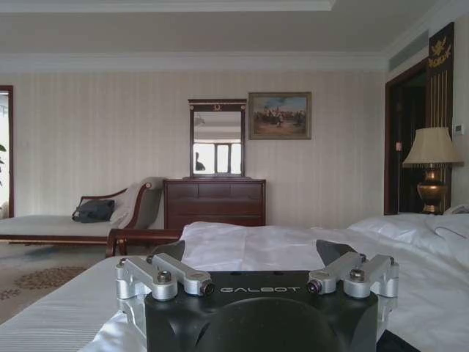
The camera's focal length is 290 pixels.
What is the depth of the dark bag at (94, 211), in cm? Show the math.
Actual size ≈ 43.7 cm
Opposite edges: (75, 211), (113, 211)
Apparent size = 113 - 75 = 38 px
Depth = focal length × actual size / apparent size = 290 × 43.7 / 38 = 333.5 cm
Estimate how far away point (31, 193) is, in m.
3.751
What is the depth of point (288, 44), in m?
3.438
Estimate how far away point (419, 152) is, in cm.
238.0
